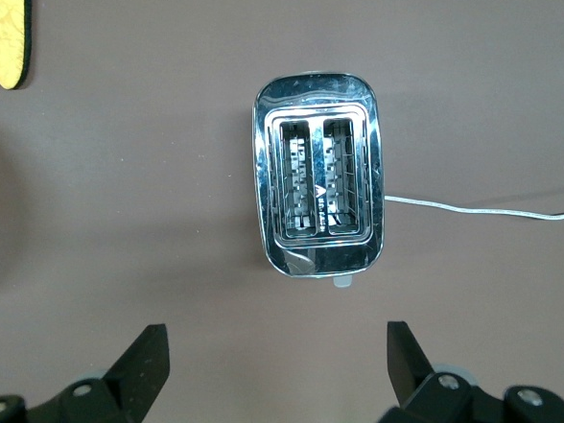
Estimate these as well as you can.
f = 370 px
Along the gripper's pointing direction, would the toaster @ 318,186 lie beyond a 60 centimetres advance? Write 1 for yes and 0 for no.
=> 0
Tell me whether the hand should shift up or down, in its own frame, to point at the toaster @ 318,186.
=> up
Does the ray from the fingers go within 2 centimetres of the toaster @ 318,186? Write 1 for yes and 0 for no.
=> 0
